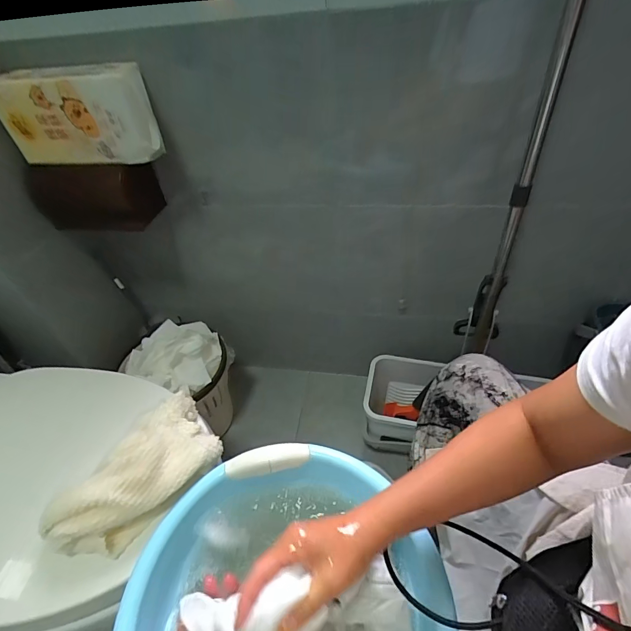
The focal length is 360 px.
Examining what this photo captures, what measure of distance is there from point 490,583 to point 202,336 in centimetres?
71.7

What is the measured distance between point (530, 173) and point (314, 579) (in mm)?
602

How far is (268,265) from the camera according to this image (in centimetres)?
95.8

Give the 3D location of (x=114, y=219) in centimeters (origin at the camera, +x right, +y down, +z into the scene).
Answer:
(-40.0, -19.1, 73.0)

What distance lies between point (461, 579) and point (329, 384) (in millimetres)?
603

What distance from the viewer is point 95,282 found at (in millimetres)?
860

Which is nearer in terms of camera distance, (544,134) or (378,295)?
(544,134)

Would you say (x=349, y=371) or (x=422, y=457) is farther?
(x=349, y=371)

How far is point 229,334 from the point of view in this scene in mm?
1129

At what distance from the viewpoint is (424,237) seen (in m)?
0.77

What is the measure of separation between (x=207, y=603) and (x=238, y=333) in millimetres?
814

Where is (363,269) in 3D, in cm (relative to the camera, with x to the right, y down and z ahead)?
(11.4, -10.9, 86.8)

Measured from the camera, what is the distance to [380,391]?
1008 millimetres

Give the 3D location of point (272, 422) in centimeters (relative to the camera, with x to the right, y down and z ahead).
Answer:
(-14.4, 35.7, 120.2)

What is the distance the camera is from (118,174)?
66.9cm

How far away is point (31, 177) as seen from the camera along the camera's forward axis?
2.252ft

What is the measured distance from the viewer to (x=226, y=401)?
3.225 ft

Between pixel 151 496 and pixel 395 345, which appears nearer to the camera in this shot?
pixel 151 496

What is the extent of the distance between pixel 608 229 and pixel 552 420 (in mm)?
524

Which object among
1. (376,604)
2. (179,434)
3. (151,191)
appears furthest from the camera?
(151,191)

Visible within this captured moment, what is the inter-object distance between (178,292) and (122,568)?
28.50 inches

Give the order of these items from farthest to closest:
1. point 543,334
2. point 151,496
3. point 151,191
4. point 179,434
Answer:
point 543,334
point 151,191
point 179,434
point 151,496

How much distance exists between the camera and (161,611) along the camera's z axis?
0.42 metres
